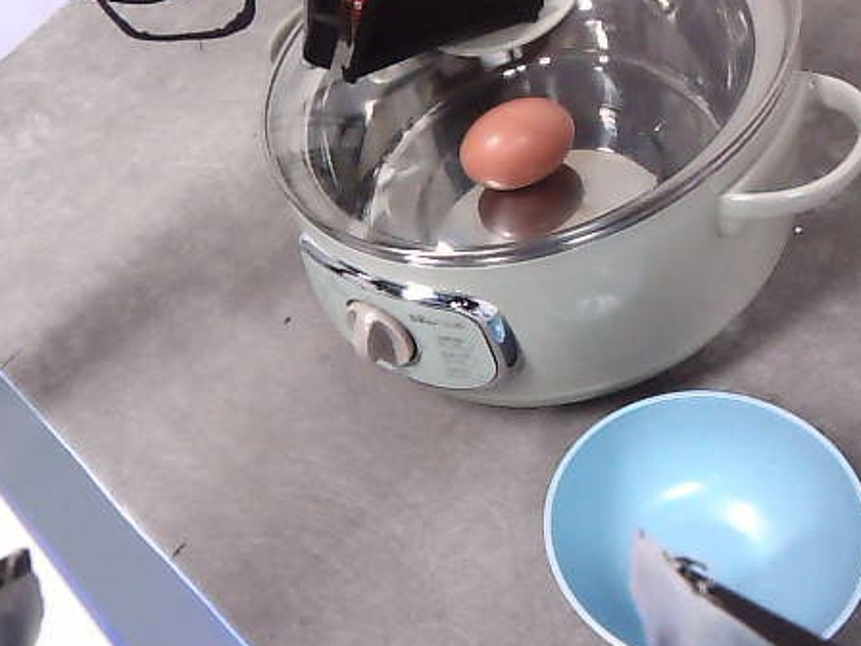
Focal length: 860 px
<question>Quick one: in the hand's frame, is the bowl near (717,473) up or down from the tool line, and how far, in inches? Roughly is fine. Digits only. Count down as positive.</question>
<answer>4</answer>
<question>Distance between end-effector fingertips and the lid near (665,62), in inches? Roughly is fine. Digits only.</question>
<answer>16</answer>
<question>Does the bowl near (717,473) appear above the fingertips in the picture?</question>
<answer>yes</answer>
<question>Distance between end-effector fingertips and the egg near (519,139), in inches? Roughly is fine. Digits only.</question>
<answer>13</answer>
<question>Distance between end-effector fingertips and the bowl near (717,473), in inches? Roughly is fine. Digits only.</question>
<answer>12</answer>
